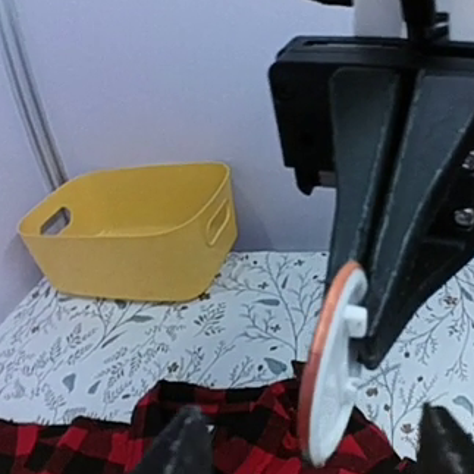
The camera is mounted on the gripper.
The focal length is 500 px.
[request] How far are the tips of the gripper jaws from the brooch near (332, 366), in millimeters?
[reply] 17 millimeters
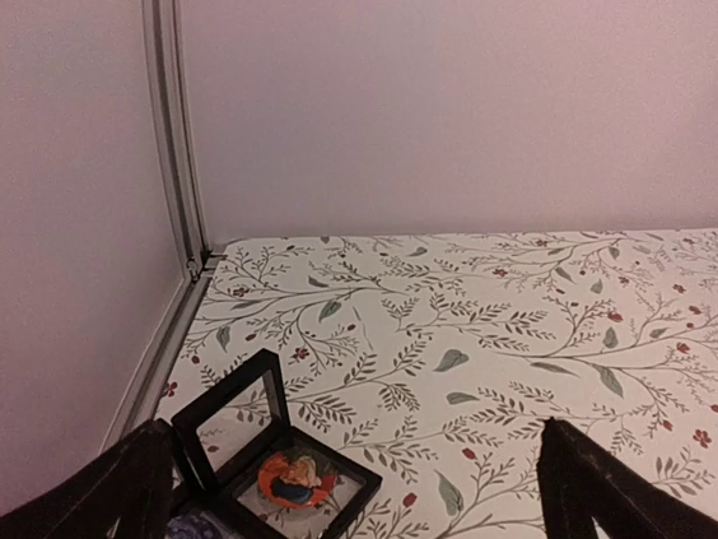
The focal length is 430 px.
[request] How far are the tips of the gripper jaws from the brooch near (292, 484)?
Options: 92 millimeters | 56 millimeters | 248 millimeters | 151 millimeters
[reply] 151 millimeters
